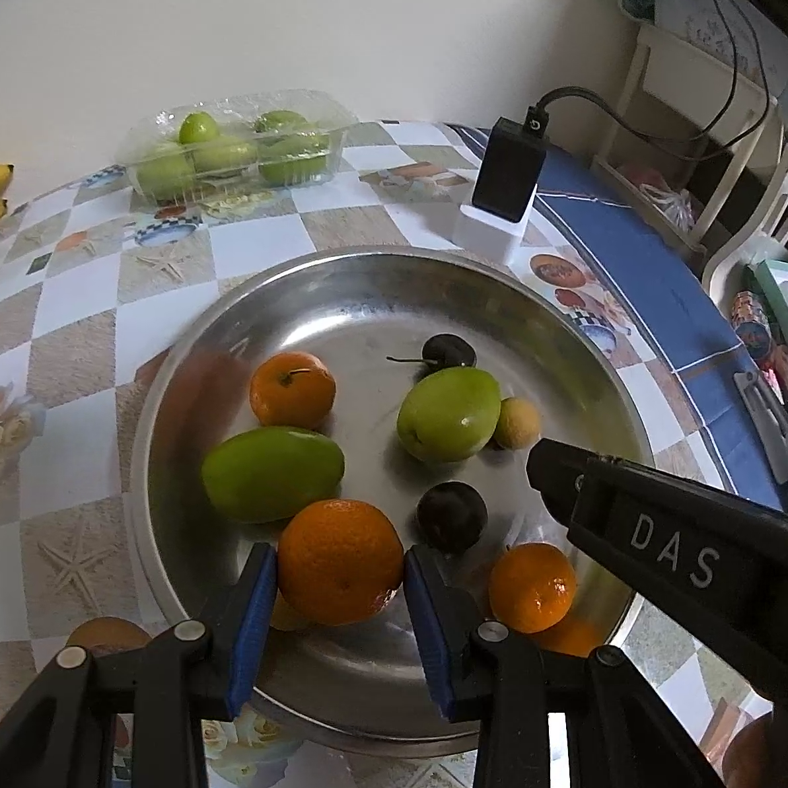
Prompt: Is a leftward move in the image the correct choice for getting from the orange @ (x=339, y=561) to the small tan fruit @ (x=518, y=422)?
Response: no

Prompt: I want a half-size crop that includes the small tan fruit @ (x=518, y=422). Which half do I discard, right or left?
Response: left

